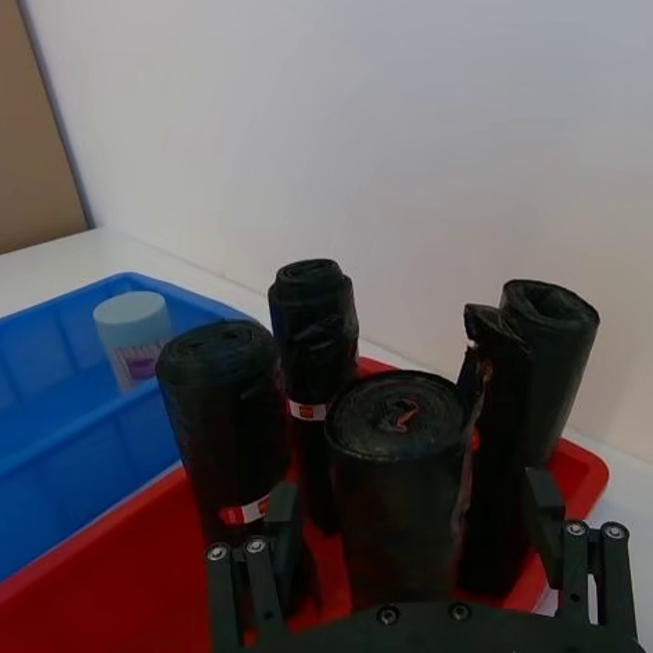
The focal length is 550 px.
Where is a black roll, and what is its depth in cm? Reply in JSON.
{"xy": [397, 430], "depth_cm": 16.3}
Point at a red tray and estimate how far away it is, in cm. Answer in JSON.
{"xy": [119, 587], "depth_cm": 25.8}
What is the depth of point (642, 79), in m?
0.280
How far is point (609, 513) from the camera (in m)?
0.343
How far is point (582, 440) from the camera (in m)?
0.404
